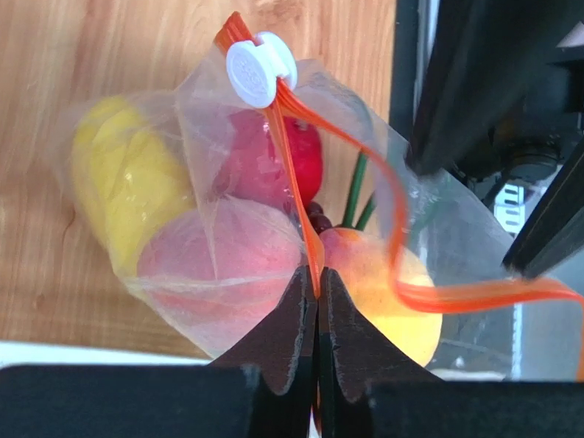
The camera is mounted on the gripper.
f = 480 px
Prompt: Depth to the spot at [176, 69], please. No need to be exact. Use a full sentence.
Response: The range from the camera to the spot at [176, 69] is 37 cm.

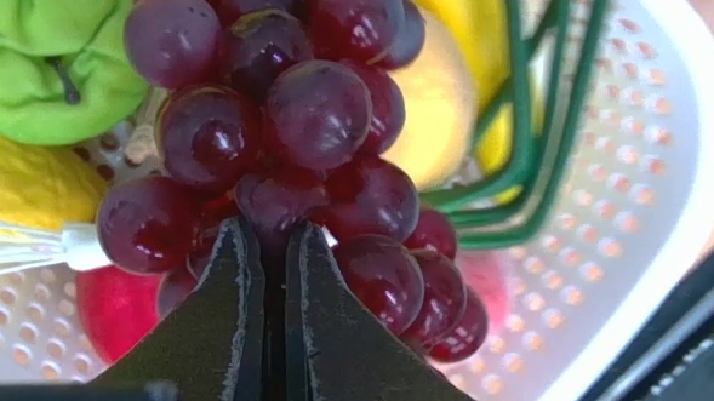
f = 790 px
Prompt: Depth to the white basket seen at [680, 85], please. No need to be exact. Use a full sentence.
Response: The range from the camera to the white basket seen at [680, 85] is 28 cm.

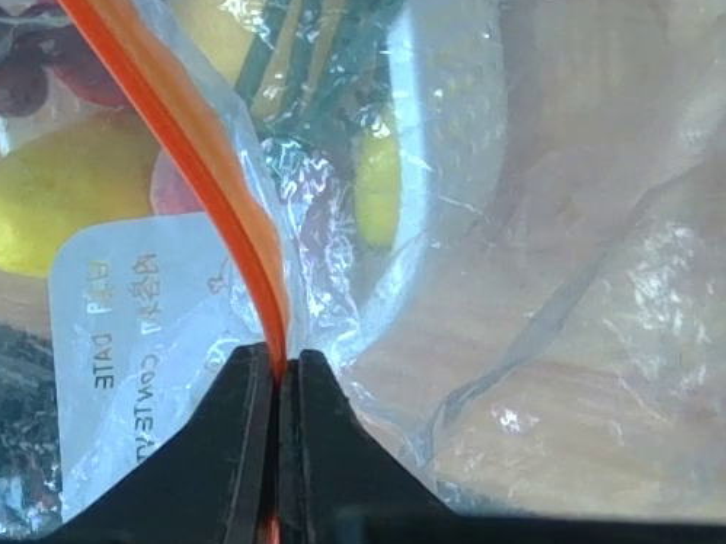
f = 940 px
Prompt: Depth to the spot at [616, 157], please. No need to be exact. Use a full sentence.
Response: The range from the camera to the spot at [616, 157] is 32 cm.

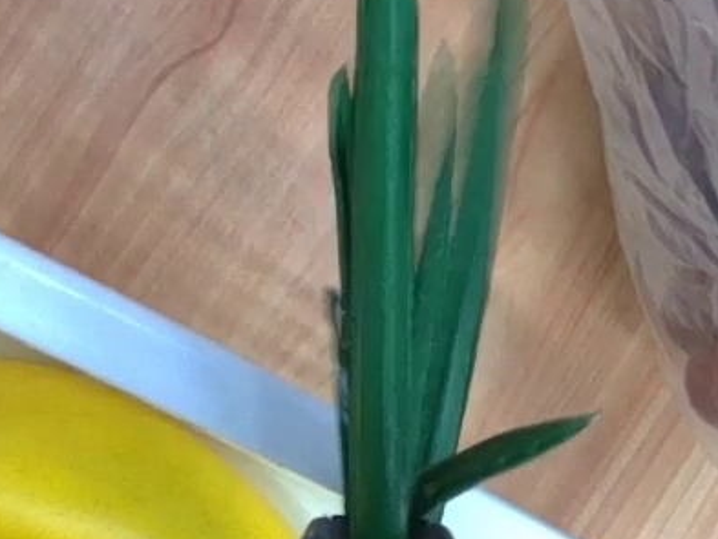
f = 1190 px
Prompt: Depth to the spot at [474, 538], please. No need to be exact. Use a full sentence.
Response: The range from the camera to the spot at [474, 538] is 16 cm.

